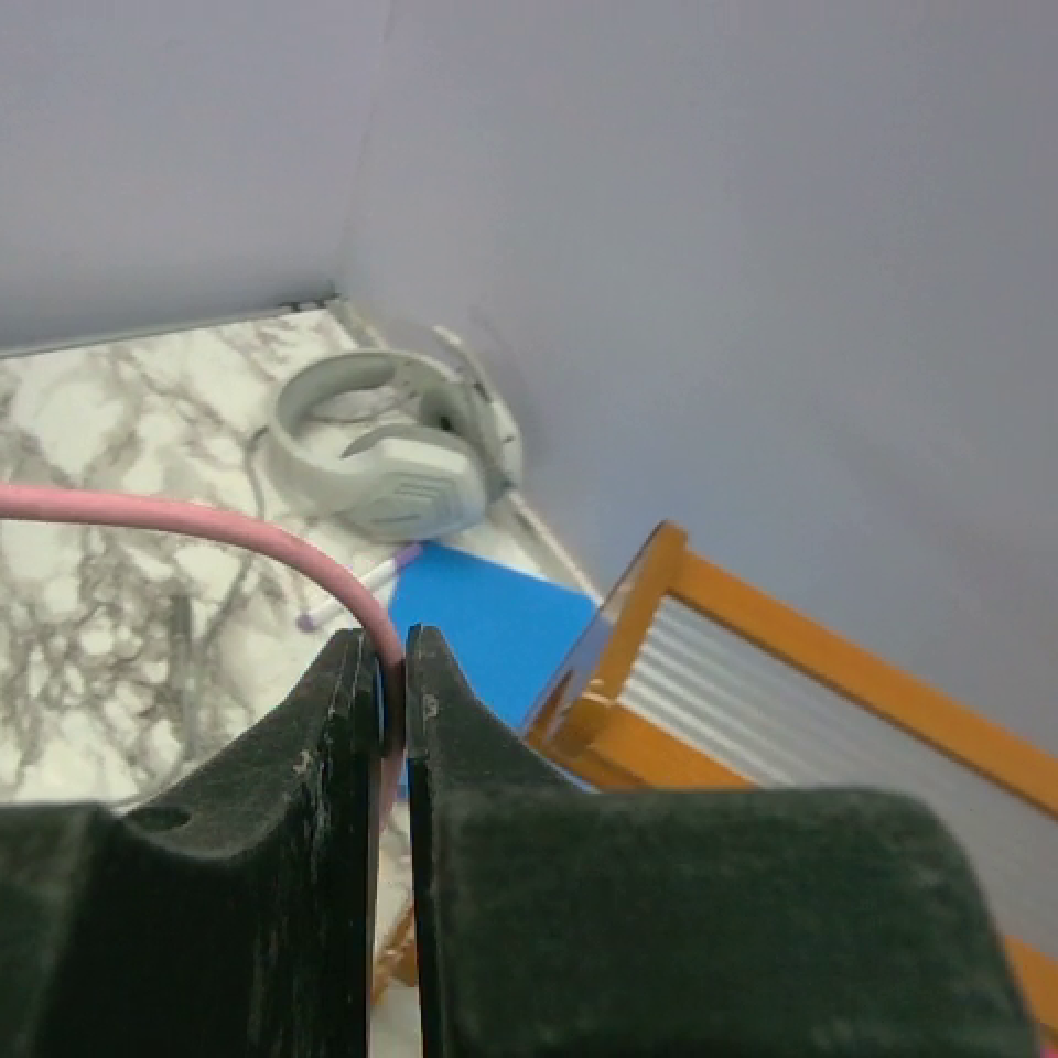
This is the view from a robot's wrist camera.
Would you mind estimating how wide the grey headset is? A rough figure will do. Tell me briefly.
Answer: About 20 cm.
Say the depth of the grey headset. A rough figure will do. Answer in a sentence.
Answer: It's about 64 cm away.
